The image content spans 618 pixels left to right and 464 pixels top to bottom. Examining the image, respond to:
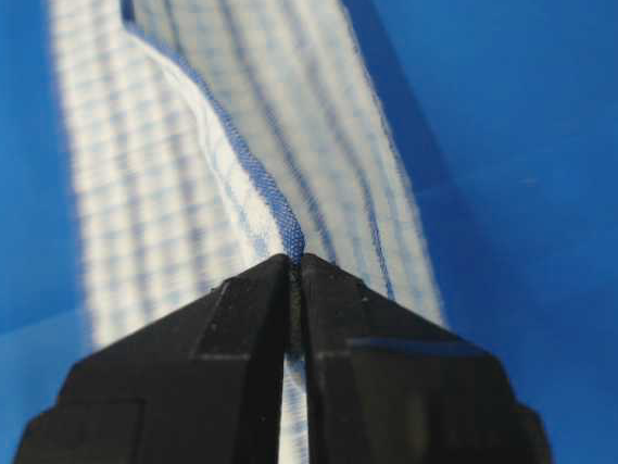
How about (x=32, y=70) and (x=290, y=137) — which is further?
(x=32, y=70)

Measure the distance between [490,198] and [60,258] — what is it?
18.8 centimetres

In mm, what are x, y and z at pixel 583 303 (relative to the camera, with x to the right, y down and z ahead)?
(98, 26, 252)

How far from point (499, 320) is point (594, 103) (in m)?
0.098

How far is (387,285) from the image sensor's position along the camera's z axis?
26.5 centimetres

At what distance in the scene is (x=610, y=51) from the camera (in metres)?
0.291

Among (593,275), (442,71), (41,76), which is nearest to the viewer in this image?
(593,275)

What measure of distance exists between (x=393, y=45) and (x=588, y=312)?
14.5 cm

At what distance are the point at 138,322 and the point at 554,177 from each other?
0.173 meters

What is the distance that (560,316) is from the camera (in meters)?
0.252

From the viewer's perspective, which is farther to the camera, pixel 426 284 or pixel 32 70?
pixel 32 70

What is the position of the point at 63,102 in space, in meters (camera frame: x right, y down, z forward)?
(-0.119, -0.062, 0.341)

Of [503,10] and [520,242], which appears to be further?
[503,10]

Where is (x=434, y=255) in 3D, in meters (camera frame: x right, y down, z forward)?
(0.049, 0.009, 0.273)

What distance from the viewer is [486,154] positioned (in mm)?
286

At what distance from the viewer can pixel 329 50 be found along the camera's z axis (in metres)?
0.309

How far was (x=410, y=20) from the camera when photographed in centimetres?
32.3

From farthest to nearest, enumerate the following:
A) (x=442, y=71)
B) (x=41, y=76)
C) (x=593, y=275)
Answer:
(x=41, y=76) → (x=442, y=71) → (x=593, y=275)

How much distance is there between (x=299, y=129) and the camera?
0.969 feet

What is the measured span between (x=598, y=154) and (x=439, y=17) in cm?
9.6

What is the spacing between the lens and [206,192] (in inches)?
11.81

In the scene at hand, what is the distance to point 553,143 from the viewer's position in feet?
0.919

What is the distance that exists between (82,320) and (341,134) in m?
0.135
